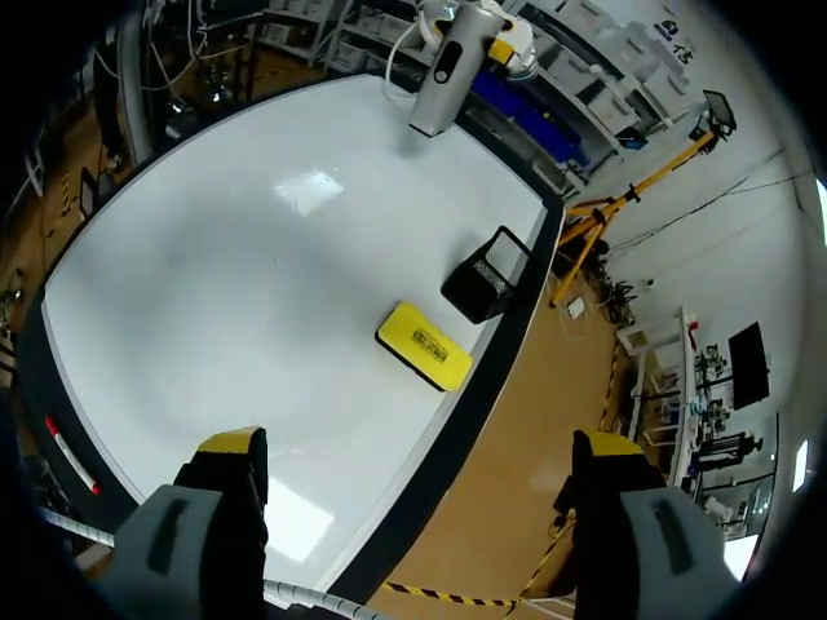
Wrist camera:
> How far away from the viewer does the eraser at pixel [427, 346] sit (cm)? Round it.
30cm
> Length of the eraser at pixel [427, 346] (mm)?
113mm
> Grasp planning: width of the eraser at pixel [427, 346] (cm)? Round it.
5cm
